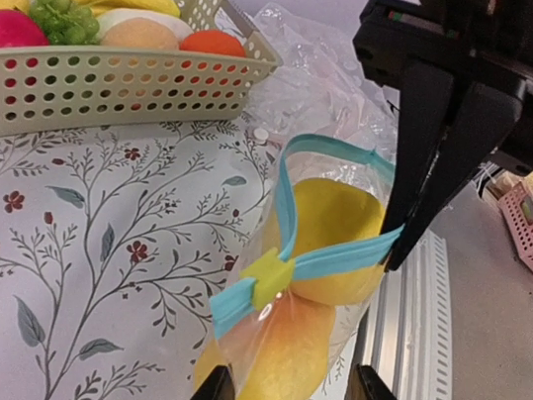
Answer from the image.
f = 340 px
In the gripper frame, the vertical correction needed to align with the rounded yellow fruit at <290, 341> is 0.03 m down.
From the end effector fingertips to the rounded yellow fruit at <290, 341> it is 0.05 m.
